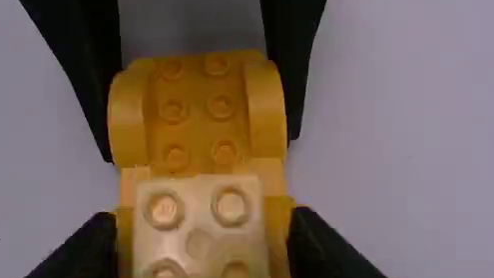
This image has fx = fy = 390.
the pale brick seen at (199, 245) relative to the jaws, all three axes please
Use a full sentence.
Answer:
The three-part move needed to put the fingertips on the pale brick seen at (199, 245) is 0.001 m to the left, 0.004 m down and 0.001 m back.
